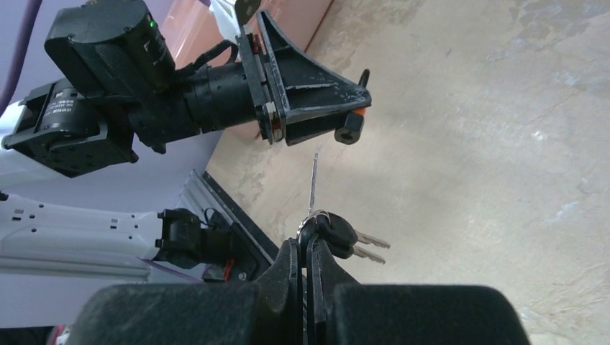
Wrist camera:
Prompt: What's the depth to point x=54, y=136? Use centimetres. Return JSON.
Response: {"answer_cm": 24.9}

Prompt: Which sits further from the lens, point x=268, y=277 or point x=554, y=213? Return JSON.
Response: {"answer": "point x=554, y=213"}

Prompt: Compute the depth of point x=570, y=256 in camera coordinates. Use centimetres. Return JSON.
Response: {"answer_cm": 27.1}

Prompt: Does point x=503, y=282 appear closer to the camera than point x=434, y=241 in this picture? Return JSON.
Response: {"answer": true}

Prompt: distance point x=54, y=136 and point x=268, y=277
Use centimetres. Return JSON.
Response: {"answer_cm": 26.1}

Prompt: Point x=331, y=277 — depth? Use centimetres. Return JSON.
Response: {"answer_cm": 8.7}

